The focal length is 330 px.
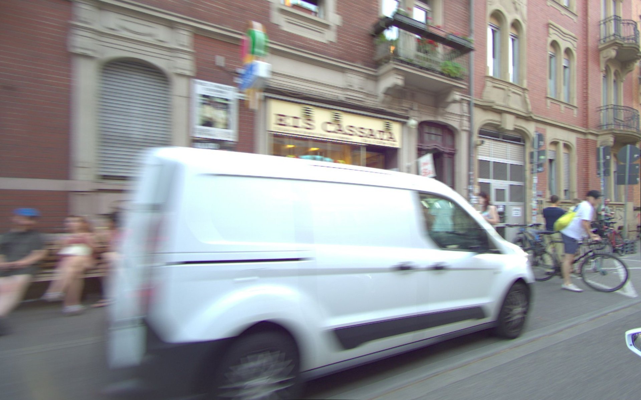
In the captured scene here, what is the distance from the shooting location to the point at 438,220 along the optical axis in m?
2.98

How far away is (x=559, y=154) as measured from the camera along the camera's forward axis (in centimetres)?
1271

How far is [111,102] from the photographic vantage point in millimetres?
5370

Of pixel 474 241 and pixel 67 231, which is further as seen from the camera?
pixel 67 231

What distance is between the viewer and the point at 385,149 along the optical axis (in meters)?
8.64

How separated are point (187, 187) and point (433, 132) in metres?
8.52

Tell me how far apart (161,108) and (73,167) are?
5.42 ft

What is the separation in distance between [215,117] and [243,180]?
4348 mm

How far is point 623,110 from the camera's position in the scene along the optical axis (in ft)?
50.6

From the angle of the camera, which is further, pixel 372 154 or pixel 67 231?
pixel 372 154

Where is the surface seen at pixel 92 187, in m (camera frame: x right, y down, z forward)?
(-3.56, -0.22, 5.08)

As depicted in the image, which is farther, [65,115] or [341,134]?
[341,134]

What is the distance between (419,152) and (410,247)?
6.58m

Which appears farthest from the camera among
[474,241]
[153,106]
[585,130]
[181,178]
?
[585,130]

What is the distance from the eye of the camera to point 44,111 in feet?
15.8

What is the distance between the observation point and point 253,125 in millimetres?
6406

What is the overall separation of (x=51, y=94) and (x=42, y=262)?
2.36 metres

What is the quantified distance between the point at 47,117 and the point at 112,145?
87 centimetres

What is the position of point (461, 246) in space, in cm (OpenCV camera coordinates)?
(136, 42, 324)

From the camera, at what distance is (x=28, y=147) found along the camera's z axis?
473cm

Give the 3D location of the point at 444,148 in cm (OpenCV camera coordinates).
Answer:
(349, -149, 945)

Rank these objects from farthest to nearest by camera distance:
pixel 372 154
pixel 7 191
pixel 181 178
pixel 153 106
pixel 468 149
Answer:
1. pixel 468 149
2. pixel 372 154
3. pixel 153 106
4. pixel 7 191
5. pixel 181 178

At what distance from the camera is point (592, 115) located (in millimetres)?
13727
